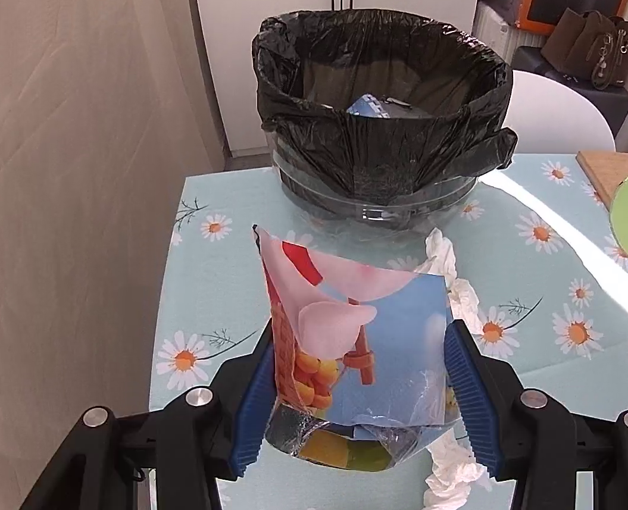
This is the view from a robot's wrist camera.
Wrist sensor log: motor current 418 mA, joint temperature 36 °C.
<question>In this picture, how far from the camera is the spot at pixel column 305, row 19? Give it in meters.</question>
<answer>0.340 metres</answer>
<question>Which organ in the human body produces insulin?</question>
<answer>The pancreas</answer>
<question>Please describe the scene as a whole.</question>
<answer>A two-fingered gripper holds a colourful wrapper over a table covered with a light blue, daisy-patterned cloth. Crumpled white tissues lie on the cloth, and a clear container lined with a black bag stands behind them. A beige surface fills the left side, while a white chair back and a brown bag are visible in the background on the right.</answer>
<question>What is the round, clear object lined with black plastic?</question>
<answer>It is a transparent container lined with a black bin bag.</answer>
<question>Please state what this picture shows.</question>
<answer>The picture shows a gripper holding a colourful plastic wrapper above a table, in front of a container lined with a black bag.</answer>
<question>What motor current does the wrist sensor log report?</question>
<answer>418 mA</answer>
